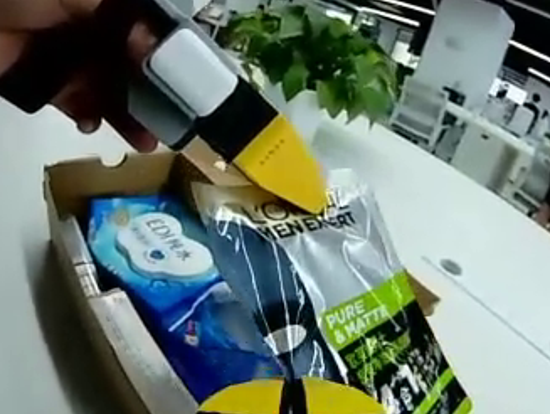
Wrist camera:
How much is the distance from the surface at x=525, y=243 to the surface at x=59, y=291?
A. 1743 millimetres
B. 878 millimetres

B

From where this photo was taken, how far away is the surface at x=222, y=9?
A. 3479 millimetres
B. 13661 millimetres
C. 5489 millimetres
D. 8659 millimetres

C

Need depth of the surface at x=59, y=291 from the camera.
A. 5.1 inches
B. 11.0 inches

B

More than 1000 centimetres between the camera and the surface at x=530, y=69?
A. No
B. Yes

A

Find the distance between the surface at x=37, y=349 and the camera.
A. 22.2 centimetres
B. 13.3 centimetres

A

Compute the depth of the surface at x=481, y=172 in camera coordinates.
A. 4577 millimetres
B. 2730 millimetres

B

